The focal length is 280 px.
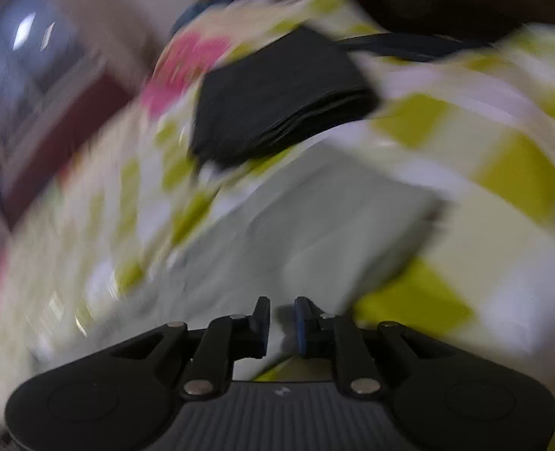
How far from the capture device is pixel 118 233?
35.8 cm

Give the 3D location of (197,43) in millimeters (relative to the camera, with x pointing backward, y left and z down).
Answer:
(-613, 212, -483)

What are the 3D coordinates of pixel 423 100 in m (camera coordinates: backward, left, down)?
(-0.189, -0.115, -0.102)

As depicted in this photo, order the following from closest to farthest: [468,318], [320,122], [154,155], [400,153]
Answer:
[468,318], [400,153], [320,122], [154,155]

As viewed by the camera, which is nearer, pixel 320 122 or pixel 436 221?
pixel 436 221

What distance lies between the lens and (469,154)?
0.140m

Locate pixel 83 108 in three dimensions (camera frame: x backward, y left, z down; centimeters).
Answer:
(-166.7, 149.6, -92.3)

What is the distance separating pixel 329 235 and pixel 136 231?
267 mm

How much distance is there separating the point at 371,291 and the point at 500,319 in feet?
0.215

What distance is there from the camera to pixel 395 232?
0.442 ft

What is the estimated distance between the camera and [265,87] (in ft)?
0.999

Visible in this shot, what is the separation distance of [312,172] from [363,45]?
260mm

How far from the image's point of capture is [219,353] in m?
0.070

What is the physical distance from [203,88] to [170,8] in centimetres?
219.9

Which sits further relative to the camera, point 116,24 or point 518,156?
point 116,24

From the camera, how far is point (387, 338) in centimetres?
7.5

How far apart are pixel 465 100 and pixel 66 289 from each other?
0.554 meters

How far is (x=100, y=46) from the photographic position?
1483 mm

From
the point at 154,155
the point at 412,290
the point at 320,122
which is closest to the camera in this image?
the point at 412,290

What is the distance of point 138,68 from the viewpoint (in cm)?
168.7

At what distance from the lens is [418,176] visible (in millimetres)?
158

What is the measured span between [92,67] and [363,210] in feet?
8.001
